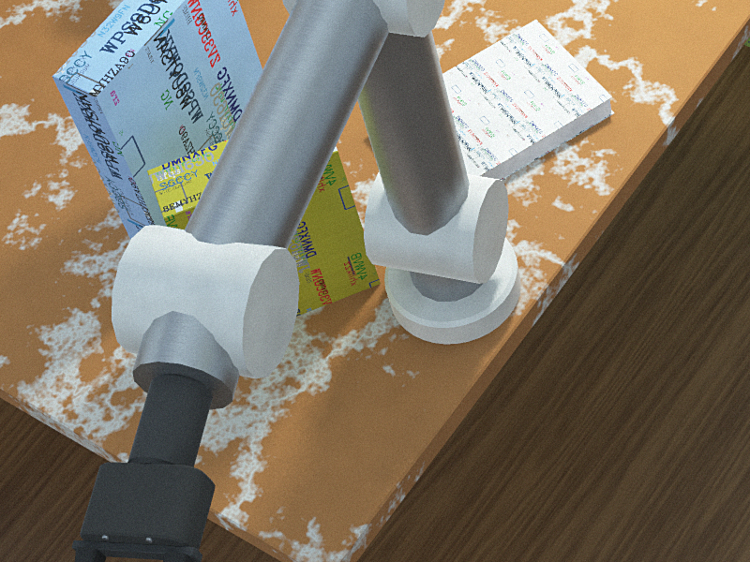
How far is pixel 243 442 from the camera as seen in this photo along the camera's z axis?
1806 millimetres

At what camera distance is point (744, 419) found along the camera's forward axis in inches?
96.91

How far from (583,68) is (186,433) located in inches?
30.07

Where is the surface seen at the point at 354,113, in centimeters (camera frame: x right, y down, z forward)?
(-2.1, -17.2, 201.6)

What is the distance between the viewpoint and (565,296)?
8.603 ft

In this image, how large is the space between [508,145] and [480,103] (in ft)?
0.21

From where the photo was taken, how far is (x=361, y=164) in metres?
1.98

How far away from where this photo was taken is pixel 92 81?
172.1 centimetres

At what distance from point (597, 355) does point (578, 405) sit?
7.9cm

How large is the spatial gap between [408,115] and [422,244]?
0.17 meters

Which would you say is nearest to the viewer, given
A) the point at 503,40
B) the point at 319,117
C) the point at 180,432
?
the point at 180,432

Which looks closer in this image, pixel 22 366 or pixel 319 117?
pixel 319 117

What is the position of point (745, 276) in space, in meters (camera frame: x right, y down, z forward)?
(0.488, -0.006, 2.586)

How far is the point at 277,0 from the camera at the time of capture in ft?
7.00

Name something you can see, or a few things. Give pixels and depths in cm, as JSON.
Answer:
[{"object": "box", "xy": [157, 92], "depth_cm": 178.0}]

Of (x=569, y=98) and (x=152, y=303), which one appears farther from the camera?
(x=569, y=98)

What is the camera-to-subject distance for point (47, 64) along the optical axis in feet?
7.03

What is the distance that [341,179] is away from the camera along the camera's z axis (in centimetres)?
175.1
